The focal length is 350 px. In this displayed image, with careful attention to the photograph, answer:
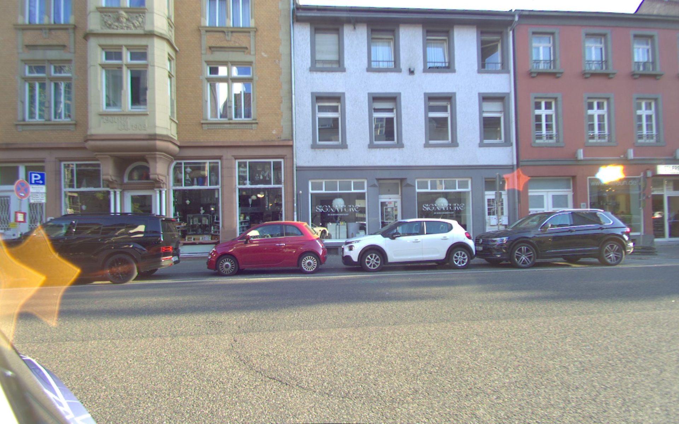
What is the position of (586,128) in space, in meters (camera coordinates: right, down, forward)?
(10.85, -3.44, 15.15)

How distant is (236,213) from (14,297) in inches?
292

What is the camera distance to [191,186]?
1418 cm

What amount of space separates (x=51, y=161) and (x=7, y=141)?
1.70 m

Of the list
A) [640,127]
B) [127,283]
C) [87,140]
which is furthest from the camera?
[640,127]

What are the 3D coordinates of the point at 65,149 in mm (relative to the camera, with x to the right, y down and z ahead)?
(-10267, -2258, 13459)

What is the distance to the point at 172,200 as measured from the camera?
46.2ft

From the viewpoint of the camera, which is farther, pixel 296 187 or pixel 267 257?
pixel 296 187

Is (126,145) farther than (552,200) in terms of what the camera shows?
No

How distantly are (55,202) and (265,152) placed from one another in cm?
817

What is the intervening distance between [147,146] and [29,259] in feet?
17.4

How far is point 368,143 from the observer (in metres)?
14.4

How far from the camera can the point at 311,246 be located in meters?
9.91

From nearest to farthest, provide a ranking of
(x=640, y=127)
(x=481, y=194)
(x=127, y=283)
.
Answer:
(x=127, y=283) < (x=481, y=194) < (x=640, y=127)

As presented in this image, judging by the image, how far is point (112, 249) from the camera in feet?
28.4

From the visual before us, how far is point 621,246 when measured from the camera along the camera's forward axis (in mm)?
10201

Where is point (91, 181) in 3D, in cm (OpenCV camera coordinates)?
(-1081, -128, 1571)

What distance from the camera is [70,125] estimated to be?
13438 millimetres

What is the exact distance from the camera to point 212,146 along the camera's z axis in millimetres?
13842

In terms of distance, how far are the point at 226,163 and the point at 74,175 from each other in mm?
6661

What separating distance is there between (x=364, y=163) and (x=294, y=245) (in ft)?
18.8

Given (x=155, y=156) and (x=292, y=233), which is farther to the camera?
(x=155, y=156)

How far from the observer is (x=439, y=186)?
14.6m
